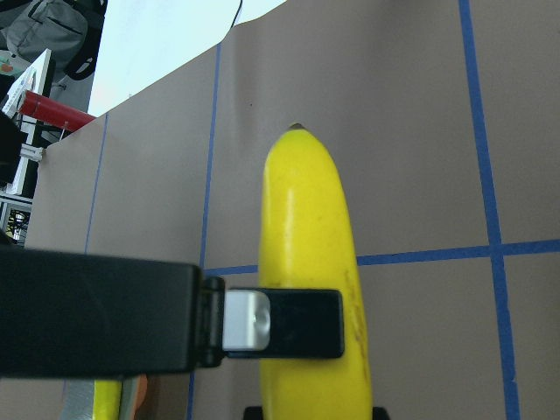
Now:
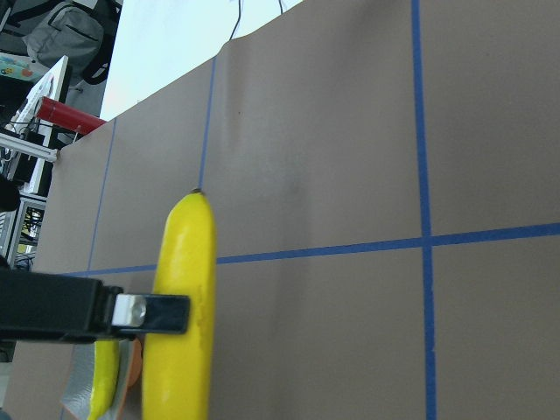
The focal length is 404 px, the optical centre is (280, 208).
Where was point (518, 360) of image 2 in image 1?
out of view
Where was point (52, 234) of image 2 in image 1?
[40, 237]
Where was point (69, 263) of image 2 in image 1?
hidden
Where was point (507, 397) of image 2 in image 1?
out of view
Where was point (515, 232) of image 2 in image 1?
out of view
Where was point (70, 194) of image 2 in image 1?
[58, 196]
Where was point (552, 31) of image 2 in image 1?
out of view
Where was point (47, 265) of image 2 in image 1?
hidden
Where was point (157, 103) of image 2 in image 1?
[155, 96]
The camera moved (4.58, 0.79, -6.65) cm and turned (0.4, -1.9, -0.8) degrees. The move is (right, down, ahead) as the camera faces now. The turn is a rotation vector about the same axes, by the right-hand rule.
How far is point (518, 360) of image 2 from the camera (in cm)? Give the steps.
In image 1: out of view, so can't triangulate
Depth ≈ 32.9 cm
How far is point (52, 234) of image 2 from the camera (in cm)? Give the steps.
In image 1: (40, 237)
Lens distortion: small
With the camera's turn undone = (40, 237) rotated by (-0.4, 1.9, 0.8) degrees = (57, 236)
Shift in x = 57 - 52 = 5 px, too small to triangulate
Depth ≈ 106.9 cm
